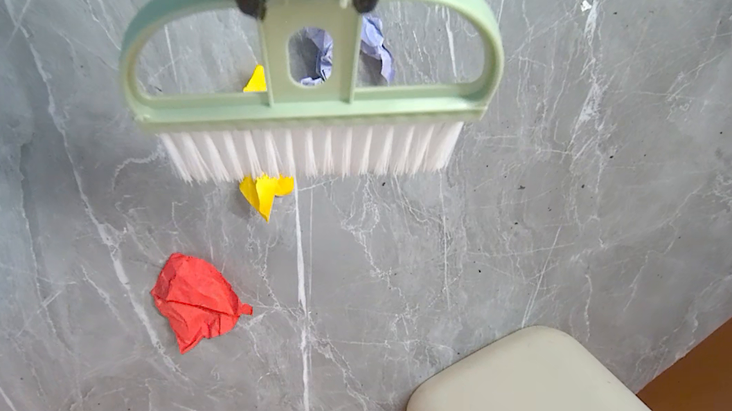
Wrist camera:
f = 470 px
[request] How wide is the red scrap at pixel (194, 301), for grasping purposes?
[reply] About 5.5 centimetres
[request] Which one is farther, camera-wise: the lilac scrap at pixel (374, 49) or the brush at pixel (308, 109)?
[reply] The lilac scrap
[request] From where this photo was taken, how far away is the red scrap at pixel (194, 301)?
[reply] About 32.8 centimetres
